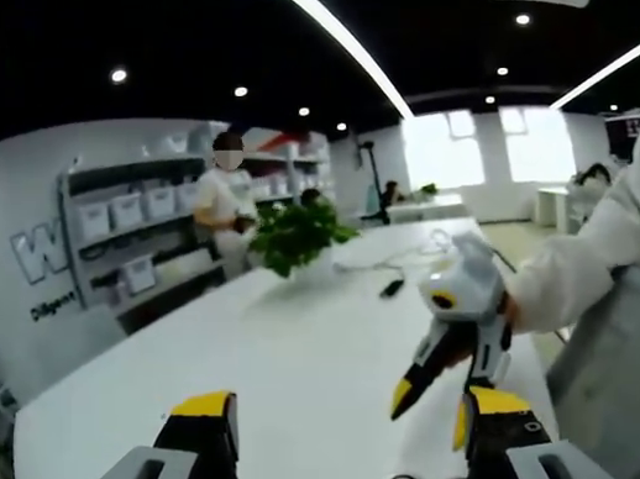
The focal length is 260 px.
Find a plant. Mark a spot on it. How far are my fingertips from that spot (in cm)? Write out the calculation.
Where the fingertips would meet: pixel (353, 394), depth: about 11.6 cm
Plant: pixel (293, 235), depth: about 78.3 cm
Forward = object depth - fingertip depth = 78.3 - 11.6 = 66.7 cm
Right of the fingertips: about -16.3 cm
Down from the fingertips: about -16.8 cm
Total distance = sqrt(forward^2 + right^2 + down^2) = sqrt(66.7^2 + (-16.3)^2 + (-16.8)^2) = 70.7 cm
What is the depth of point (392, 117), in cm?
454.7
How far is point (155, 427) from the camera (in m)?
0.302
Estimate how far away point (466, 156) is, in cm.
428.6
